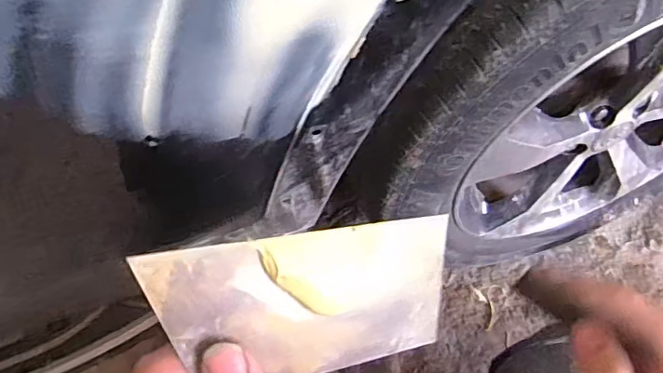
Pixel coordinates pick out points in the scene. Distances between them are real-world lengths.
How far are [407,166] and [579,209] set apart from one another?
509 mm

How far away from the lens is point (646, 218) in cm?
100.2

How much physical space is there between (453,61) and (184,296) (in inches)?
13.77

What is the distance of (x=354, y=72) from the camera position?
366 mm

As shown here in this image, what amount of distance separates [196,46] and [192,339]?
5.99 inches

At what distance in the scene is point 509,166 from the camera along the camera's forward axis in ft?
2.090

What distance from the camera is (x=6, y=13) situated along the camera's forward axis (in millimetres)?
259

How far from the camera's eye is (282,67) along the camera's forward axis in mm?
326

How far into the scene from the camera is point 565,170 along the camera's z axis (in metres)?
0.742

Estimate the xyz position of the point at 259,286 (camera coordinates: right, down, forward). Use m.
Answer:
(-0.030, 0.044, 0.236)

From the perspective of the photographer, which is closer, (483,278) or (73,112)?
(73,112)

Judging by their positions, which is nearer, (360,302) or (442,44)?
(360,302)

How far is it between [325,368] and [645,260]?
3.090 feet

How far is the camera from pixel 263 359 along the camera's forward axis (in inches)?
9.67

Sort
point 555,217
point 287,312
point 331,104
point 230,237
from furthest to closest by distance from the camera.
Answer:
1. point 555,217
2. point 230,237
3. point 331,104
4. point 287,312

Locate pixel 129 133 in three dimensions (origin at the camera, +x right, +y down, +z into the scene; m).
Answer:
(-0.118, -0.031, 0.343)

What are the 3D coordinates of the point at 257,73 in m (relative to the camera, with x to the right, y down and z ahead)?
(-0.041, -0.065, 0.325)

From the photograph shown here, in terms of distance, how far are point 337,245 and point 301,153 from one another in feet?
0.678

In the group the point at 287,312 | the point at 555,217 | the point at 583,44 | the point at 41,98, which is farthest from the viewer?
the point at 555,217

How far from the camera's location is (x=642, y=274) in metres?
0.960

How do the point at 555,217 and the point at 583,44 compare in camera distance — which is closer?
the point at 583,44

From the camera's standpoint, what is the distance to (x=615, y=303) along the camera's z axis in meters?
0.244

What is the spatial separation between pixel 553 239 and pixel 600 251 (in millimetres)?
135
